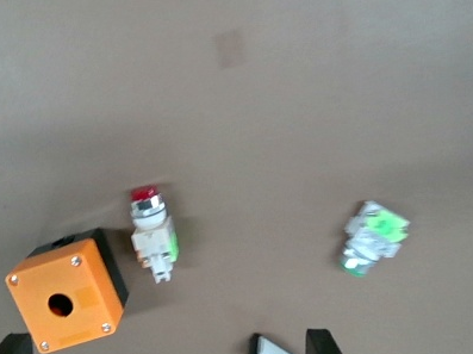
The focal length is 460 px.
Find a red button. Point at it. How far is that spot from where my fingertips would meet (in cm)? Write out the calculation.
Where the fingertips would meet: at (172, 341), depth ≈ 16.4 cm
Red button: at (151, 233), depth ≈ 40.0 cm
Ahead = object depth − fingertip depth = 40.0 − 16.4 = 23.6 cm
Right of the fingertips ≈ -3.3 cm
Down from the fingertips ≈ -0.5 cm
Distance = √(ahead² + right² + down²) = √(23.6² + (-3.3)² + (-0.5)²) = 23.8 cm
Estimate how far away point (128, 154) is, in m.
0.419
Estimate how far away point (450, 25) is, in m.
0.384
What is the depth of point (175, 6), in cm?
39.0
